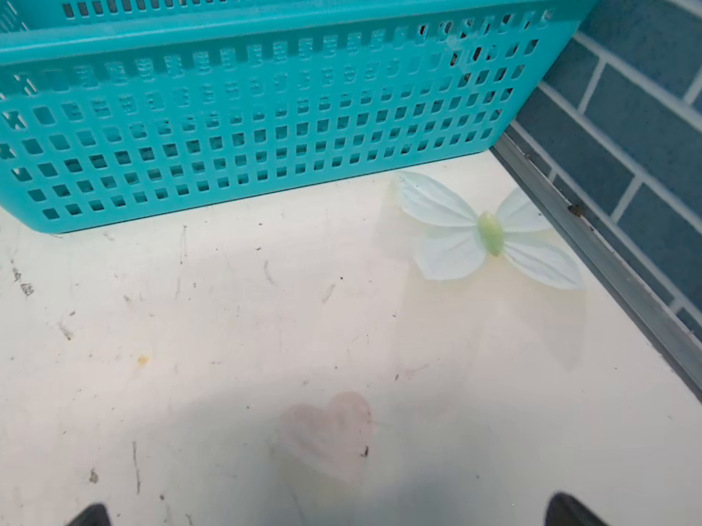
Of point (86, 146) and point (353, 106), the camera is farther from point (353, 106).
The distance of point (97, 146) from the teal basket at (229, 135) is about 0.06 m.
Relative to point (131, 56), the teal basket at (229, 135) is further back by 0.05 m.
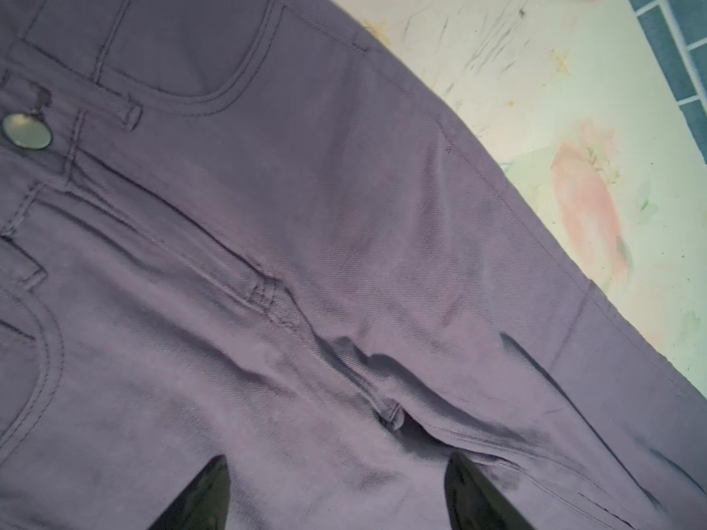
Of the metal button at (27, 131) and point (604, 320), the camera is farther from point (604, 320).
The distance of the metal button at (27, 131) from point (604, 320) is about 0.53 m.
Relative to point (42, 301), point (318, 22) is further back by 0.06 m.
